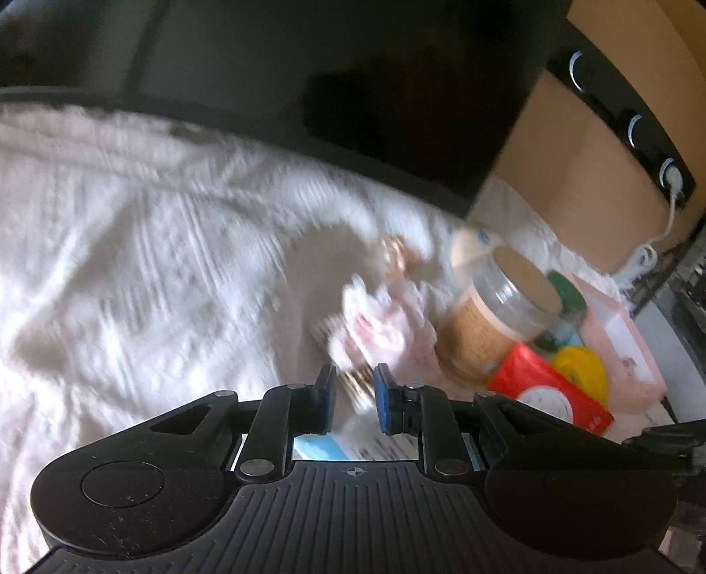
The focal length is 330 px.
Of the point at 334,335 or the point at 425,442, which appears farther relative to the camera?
the point at 334,335

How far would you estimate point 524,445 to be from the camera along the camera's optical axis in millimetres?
62

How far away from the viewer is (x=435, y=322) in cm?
28.9

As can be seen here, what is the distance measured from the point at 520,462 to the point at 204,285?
0.174 meters

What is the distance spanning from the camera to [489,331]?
226mm

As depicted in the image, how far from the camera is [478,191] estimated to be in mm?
285

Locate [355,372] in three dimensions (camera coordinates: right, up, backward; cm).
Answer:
(0.3, -4.9, -20.0)

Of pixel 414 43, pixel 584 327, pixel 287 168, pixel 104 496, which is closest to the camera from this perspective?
pixel 104 496

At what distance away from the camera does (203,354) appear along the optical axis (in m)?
0.156

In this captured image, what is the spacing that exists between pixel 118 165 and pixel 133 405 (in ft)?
0.658

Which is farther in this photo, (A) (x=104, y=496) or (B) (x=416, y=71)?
(B) (x=416, y=71)

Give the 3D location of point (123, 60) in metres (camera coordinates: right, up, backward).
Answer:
(-0.202, 0.208, -0.183)

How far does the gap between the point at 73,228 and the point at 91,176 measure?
5.9 cm

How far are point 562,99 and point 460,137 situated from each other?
0.249 metres

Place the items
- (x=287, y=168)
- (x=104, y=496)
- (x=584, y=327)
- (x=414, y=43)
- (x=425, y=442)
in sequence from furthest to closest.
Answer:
(x=584, y=327) → (x=287, y=168) → (x=414, y=43) → (x=425, y=442) → (x=104, y=496)

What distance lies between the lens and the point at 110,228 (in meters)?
0.164

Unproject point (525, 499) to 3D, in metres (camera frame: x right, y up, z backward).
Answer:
(0.033, -0.038, -0.046)

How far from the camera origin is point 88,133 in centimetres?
20.7

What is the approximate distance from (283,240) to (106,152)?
0.190m

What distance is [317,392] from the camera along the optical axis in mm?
104

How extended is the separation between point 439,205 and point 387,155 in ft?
0.225

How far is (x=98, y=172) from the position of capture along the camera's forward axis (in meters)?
0.186
